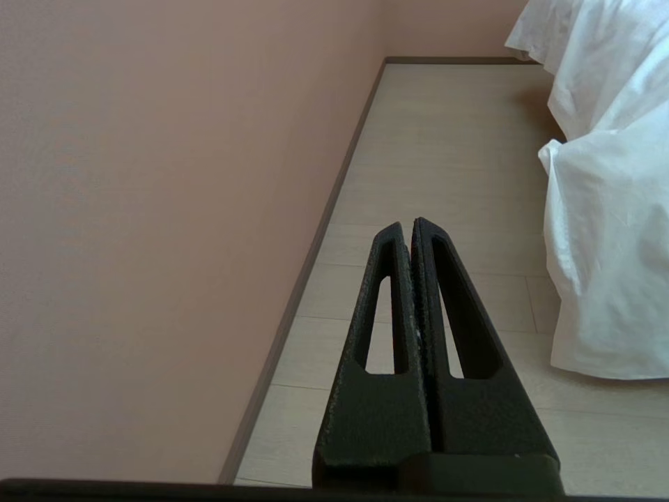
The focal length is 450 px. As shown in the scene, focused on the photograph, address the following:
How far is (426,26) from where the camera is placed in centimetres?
264.3

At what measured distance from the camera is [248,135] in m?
0.787

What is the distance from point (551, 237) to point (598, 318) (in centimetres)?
16.8

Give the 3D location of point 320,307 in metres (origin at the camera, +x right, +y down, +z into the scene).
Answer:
(-0.030, 0.137, 1.102)

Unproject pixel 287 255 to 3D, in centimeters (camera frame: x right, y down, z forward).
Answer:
(-10.3, 1.0, 103.6)

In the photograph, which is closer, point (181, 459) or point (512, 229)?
point (181, 459)

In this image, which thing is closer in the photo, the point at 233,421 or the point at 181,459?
the point at 181,459

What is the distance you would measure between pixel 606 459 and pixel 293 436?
1.824 ft

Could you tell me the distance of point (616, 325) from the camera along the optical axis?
71.7 cm

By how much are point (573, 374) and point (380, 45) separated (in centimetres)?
204.1

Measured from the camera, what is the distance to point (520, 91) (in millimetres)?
2296

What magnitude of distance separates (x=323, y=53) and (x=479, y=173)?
0.710 m

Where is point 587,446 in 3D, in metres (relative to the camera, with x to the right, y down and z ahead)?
(0.449, 0.348, 0.766)

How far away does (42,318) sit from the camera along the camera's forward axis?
39.1 cm

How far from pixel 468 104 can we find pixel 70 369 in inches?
84.64

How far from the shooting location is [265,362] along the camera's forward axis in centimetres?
92.9

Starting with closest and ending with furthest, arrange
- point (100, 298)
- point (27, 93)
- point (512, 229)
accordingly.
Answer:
point (27, 93), point (100, 298), point (512, 229)

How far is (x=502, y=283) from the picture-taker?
3.691 ft

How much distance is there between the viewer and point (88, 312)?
44.4cm

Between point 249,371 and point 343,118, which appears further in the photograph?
point 343,118

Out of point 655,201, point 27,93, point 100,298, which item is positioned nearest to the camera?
point 27,93

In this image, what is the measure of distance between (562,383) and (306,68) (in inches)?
35.75

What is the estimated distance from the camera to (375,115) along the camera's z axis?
2.128 m
